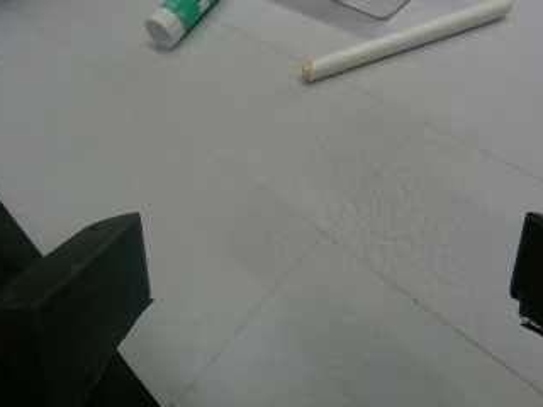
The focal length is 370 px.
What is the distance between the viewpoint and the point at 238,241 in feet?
0.649

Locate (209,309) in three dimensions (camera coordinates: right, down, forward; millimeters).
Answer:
(-30, 52, 183)

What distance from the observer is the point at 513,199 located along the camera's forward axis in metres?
0.179

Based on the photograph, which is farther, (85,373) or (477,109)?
(477,109)

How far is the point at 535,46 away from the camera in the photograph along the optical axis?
22.5 centimetres

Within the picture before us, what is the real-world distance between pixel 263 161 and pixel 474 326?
0.452ft

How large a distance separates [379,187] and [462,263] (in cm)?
5.7

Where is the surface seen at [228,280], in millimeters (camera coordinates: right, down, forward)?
(-22, 39, 188)

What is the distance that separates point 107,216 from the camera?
0.222 metres

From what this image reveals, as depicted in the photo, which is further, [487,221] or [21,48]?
[21,48]

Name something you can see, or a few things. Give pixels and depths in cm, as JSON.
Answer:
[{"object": "white stick", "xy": [406, 39], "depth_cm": 23.6}]

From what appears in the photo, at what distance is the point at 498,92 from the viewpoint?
0.700ft

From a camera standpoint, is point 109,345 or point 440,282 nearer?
point 109,345

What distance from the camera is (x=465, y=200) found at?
0.604ft

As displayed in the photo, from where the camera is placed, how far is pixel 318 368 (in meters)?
0.160

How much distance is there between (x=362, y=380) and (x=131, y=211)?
6.09 inches

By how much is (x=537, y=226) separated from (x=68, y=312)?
97 millimetres

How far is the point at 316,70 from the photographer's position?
23.7 centimetres
